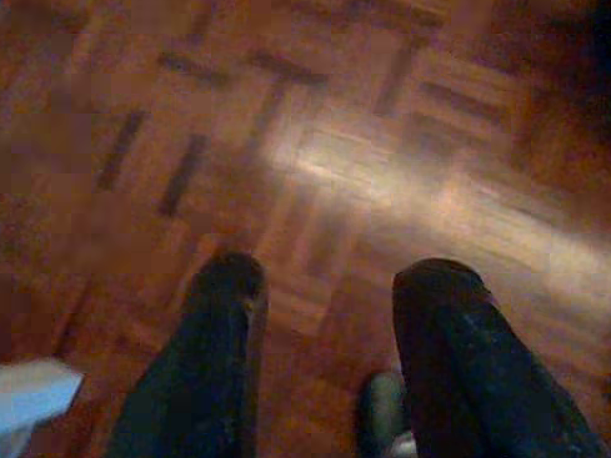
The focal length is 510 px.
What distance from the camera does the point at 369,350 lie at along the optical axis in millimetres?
627

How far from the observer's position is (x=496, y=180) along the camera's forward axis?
0.659 meters

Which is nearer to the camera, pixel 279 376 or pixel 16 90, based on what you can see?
pixel 279 376

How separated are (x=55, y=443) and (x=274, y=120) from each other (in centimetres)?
50.6

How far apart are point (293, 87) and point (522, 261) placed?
376 millimetres

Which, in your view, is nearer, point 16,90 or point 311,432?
point 311,432

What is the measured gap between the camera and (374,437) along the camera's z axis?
1.893ft

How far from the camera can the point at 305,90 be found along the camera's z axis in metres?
0.694

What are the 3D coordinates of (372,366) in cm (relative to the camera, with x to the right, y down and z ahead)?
(8.3, 17.1, 62.4)

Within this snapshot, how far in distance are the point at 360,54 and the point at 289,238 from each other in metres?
0.272

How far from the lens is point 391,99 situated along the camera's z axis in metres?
0.687

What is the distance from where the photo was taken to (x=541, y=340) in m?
0.623

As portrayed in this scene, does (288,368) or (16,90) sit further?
(16,90)

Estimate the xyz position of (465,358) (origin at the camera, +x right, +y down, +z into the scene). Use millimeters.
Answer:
(21, 17, 67)

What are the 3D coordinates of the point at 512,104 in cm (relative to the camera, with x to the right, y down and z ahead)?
(27.2, -16.4, 67.7)

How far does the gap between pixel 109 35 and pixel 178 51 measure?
0.108 meters

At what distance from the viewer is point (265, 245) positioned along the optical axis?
659 millimetres

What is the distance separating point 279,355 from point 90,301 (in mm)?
259

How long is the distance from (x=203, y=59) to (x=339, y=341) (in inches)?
16.85

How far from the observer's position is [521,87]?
68.0 centimetres

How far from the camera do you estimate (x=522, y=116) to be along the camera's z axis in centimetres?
67.4
